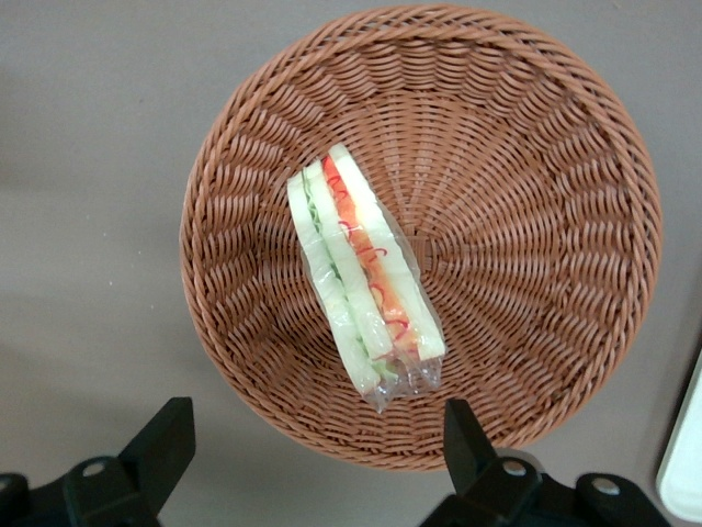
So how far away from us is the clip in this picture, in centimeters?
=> can't see any clip
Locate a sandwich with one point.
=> column 362, row 281
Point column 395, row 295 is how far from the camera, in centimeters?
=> about 20.7 centimetres
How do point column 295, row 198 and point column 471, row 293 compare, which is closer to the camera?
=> point column 295, row 198
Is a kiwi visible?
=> no
